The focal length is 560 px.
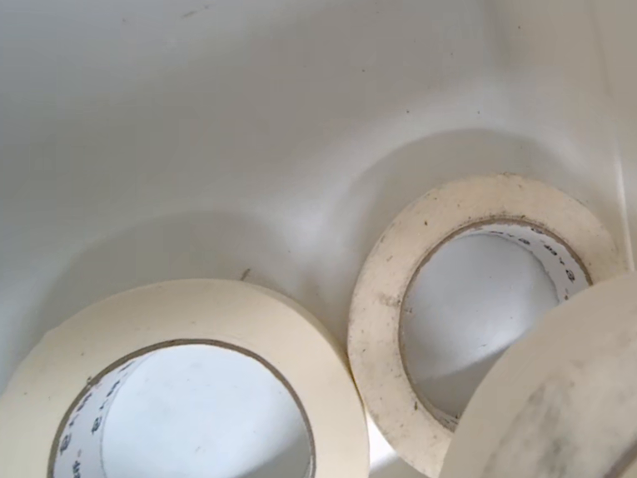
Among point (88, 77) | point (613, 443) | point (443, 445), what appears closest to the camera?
point (613, 443)

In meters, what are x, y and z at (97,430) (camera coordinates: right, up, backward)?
(-0.075, -0.066, -0.239)

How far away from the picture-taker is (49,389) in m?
0.211

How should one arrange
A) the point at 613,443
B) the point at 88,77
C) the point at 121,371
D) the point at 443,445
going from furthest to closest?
the point at 88,77 → the point at 121,371 → the point at 443,445 → the point at 613,443

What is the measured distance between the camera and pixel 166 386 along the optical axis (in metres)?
0.245

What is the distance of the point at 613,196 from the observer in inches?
8.64

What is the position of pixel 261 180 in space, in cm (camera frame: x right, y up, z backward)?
(-2.0, 2.2, -24.9)

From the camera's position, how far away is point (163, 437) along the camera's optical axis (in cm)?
24.4

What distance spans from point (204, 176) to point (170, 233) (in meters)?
0.025

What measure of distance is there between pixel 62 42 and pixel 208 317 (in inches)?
4.64

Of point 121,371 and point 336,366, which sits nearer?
point 336,366

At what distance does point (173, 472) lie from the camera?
24.2 cm

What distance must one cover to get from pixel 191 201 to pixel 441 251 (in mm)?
101

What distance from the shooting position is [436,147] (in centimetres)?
24.6

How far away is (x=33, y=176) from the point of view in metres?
0.253

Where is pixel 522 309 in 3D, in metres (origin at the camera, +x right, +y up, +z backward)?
(0.090, -0.030, -0.238)

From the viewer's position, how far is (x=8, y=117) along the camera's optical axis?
0.836 ft

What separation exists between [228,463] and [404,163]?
0.134m

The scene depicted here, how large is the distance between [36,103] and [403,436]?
0.179 metres

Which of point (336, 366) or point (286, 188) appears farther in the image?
point (286, 188)

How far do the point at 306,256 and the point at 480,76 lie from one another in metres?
0.107

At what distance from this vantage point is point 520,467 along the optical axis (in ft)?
0.246

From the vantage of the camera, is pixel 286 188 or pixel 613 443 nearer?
pixel 613 443
